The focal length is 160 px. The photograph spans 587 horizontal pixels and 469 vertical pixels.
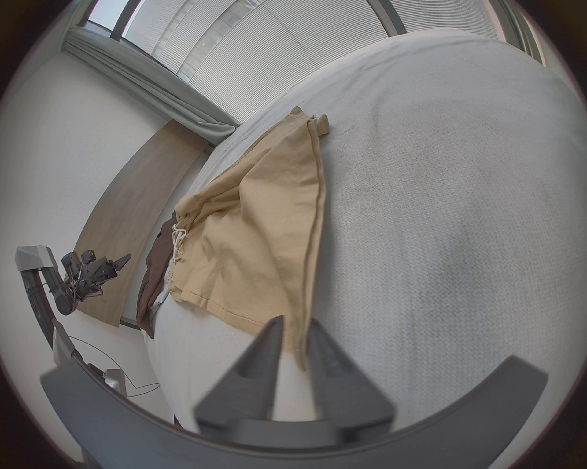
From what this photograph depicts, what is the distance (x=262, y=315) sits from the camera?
11.2 cm

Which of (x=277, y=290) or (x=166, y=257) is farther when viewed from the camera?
(x=166, y=257)

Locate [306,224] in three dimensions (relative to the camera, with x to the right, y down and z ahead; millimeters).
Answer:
(9, -7, 104)

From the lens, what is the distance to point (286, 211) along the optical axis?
0.117m

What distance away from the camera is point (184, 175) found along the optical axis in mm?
1041

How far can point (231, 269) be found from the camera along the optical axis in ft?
0.502

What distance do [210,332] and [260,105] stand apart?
4.536 feet

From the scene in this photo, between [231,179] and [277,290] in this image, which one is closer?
[277,290]

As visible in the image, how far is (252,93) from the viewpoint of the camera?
902 millimetres

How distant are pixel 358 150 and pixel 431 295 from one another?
14.0 centimetres

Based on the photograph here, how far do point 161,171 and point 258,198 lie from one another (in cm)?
119.8

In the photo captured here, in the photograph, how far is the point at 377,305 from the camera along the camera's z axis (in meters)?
0.078

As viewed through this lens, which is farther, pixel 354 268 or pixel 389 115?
pixel 389 115

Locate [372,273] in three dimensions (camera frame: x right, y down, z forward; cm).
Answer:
(4.8, 2.3, 8.8)

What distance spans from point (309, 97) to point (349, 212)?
436mm

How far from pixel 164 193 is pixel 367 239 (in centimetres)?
121.2

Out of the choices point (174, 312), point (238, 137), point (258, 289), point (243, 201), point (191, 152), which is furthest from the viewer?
point (191, 152)

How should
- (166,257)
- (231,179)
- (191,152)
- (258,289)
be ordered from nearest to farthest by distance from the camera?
(258,289)
(231,179)
(166,257)
(191,152)

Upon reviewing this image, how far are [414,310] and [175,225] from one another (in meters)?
0.512

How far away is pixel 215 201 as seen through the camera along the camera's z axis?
0.262m

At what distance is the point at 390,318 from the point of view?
71 mm

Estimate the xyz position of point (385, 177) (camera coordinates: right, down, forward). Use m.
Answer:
(0.073, -0.045, 0.109)

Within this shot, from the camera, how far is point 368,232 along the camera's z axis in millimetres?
101
